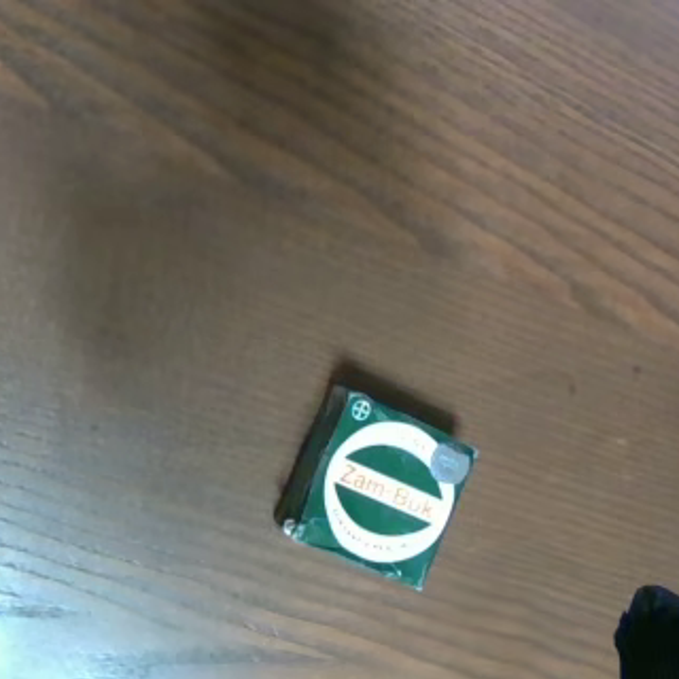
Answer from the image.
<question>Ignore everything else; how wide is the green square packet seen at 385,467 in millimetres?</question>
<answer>about 65 mm</answer>
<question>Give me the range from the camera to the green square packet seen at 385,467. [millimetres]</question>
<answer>about 270 mm</answer>
